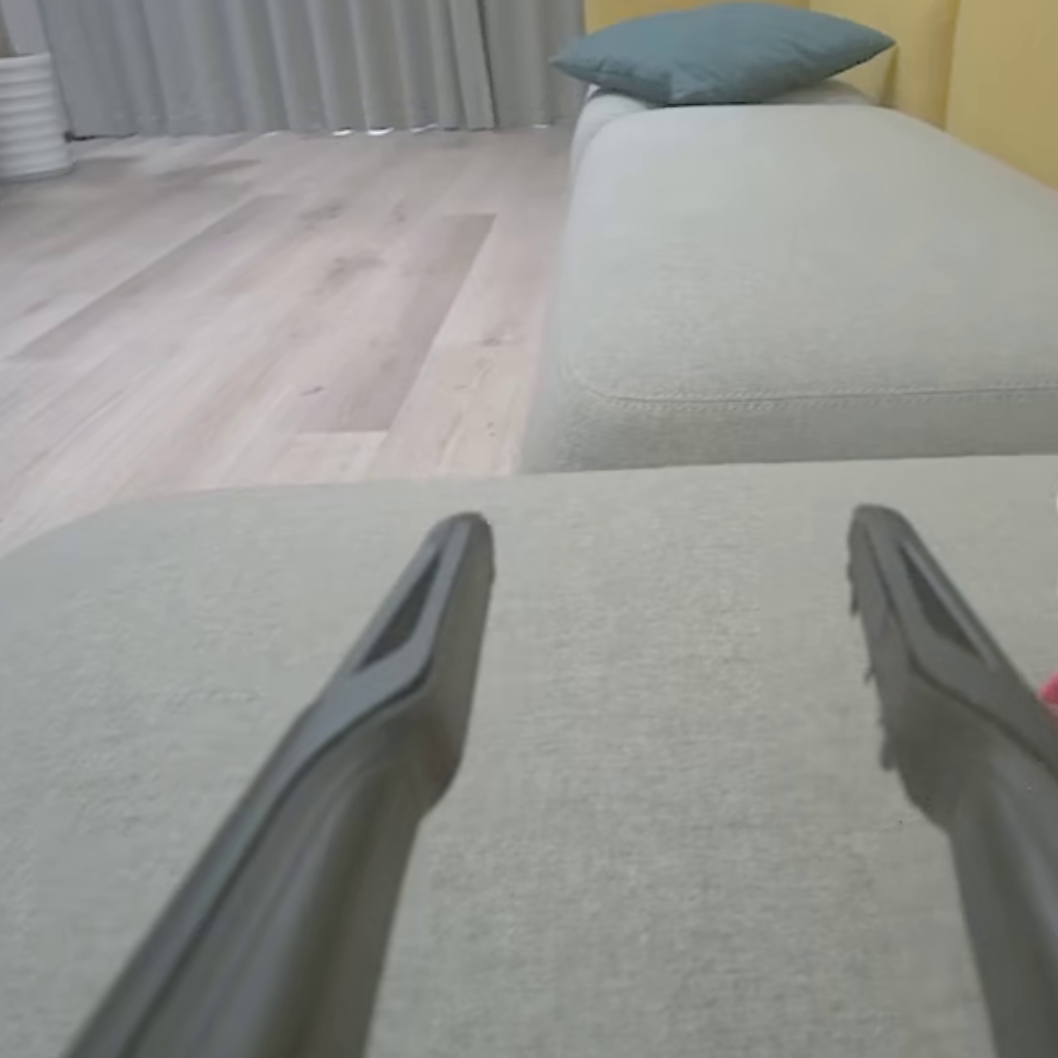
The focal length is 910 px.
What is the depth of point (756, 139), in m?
1.172
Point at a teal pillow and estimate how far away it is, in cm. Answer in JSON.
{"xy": [719, 52], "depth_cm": 155.0}
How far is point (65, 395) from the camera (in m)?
1.380
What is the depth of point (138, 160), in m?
3.121
